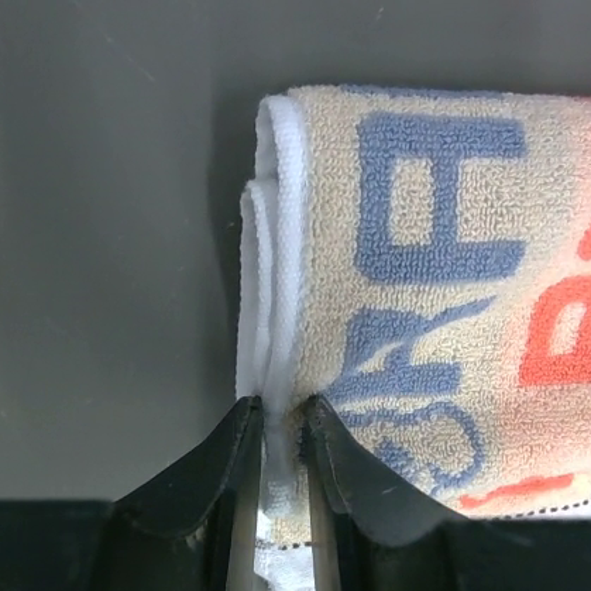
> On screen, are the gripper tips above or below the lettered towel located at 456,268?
Below
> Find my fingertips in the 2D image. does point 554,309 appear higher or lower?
Higher
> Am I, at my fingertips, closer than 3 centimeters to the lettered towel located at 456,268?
Nope
